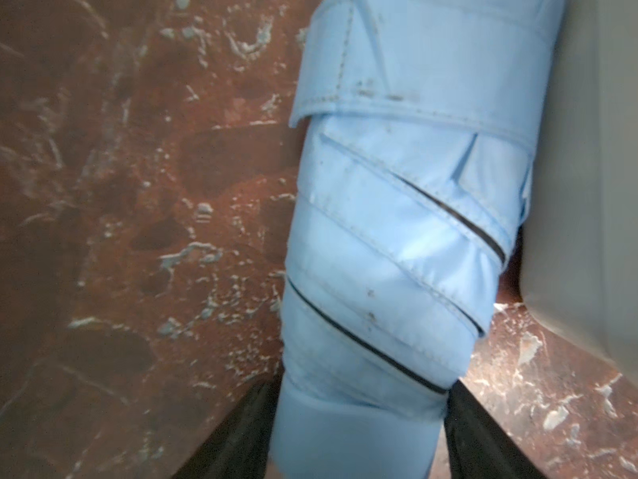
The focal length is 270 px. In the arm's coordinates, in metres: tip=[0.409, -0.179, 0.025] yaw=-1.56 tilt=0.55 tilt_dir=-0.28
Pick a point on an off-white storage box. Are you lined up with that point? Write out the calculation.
Off-white storage box: pixel (636, 165)
Where the gripper would land: (352, 379)
Gap right in the image: about 0.058 m
Gap up in the image: about 0.063 m
Image right, in the arm's axes = (cos(yaw), sin(yaw)) = (cos(-1.56), sin(-1.56)) = (0.011, -1.000)
Image up, in the arm's axes = (-sin(yaw), cos(yaw)) = (1.000, 0.011)
Move = gap right * image right + gap up * image up = 0.058 * (0.011, -1.000) + 0.063 * (1.000, 0.011) = (0.064, -0.057) m
New position = tip + move = (0.409, -0.179) + (0.064, -0.057) = (0.473, -0.236) m
Length of the move = sqrt(0.064^2 + (-0.057)^2) = 0.086 m
Lined up (within 0.02 m)? 0.086 >= 0.02, so no
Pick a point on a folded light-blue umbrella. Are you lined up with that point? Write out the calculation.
Folded light-blue umbrella: pixel (408, 207)
Where the gripper would land: (352, 379)
Gap right in the image: about 0.008 m
Gap up in the image: about 0.055 m
Image right, in the arm's axes = (cos(yaw), sin(yaw)) = (cos(-1.56), sin(-1.56)) = (0.011, -1.000)
Image up, in the arm's axes = (-sin(yaw), cos(yaw)) = (1.000, 0.011)
Move = gap right * image right + gap up * image up = 0.008 * (0.011, -1.000) + 0.055 * (1.000, 0.011) = (0.055, -0.007) m
New position = tip + move = (0.409, -0.179) + (0.055, -0.007) = (0.464, -0.186) m
Length of the move = sqrt(0.055^2 + (-0.007)^2) = 0.055 m
Lined up (within 0.02 m)? 0.055 >= 0.02, so no
